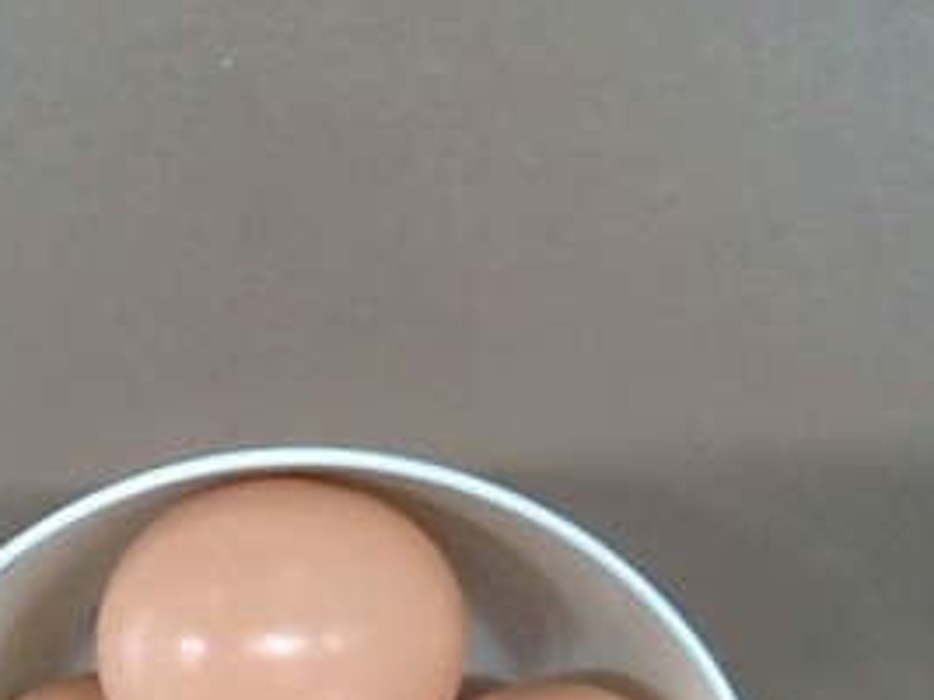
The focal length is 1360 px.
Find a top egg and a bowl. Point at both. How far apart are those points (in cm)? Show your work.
Top egg: at (285, 621), depth ≈ 16.1 cm
Bowl: at (554, 603), depth ≈ 18.9 cm
Offset across the image ≈ 3.6 cm
Depth offset = 18.9 - 16.1 = 2.8 cm
Total distance = sqrt(offset across the image^2 + depth offset^2) = sqrt(3.6^2 + 2.8^2) = 4.6 cm
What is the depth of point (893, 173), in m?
0.20
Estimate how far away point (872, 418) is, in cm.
20.7
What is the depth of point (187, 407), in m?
0.20
